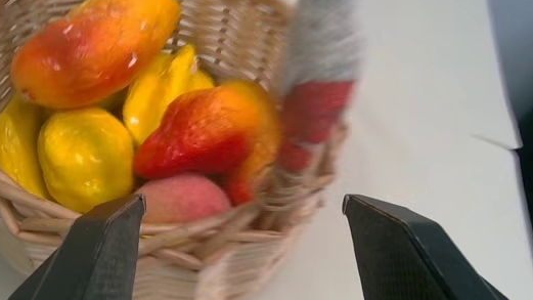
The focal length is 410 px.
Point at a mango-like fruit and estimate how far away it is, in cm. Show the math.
Pixel: (93, 43)
Edge pixels: (72, 8), (124, 87)
Apparent span = √((124 − 72)² + (87 − 8)²) = 95 px
True span ≈ 5.1 cm
Depth = focal length × true span ÷ apparent span = 410 × 5.1 ÷ 95 = 22.0 cm
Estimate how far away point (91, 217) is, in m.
0.081
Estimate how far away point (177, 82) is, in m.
0.238
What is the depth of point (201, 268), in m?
0.144
